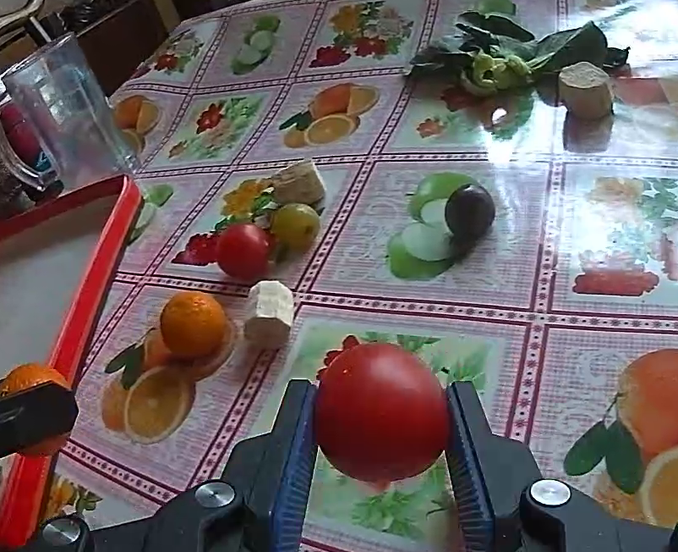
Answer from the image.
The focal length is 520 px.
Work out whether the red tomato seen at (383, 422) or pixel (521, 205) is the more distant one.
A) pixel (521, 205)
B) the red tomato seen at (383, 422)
A
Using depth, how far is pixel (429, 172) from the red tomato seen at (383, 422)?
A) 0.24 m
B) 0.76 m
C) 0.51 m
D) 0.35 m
A
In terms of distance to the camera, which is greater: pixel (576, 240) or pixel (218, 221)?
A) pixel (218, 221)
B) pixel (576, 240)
A
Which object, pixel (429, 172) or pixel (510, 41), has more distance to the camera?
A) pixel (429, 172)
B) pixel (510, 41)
B
